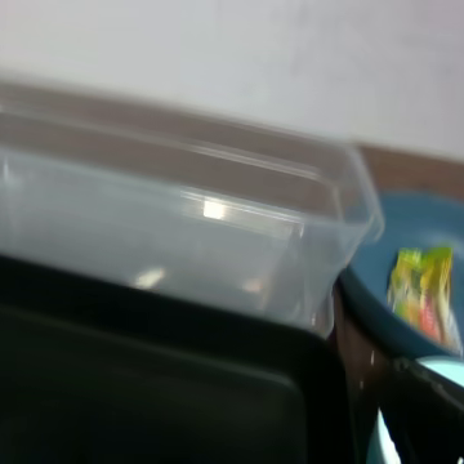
1. how much do we shift the wrist sideways to center the fingers on the black tray at (138, 378)
Round it. Tell me briefly.
My estimate is 3 centimeters to the left.
2. From the tips of the fingers, how far forward along the approach axis is the dark blue plate at (431, 221)? Round it. Tell me briefly.
Looks like 29 centimeters.
3. Is the black tray at (138, 378) still farther away than 30 centimeters along the line the tool tip is pointing?
No
4. Sideways distance, fingertips to the dark blue plate at (431, 221)? Round it. Tell me briefly.
Roughly 23 centimeters to the right for the dark blue plate at (431, 221).
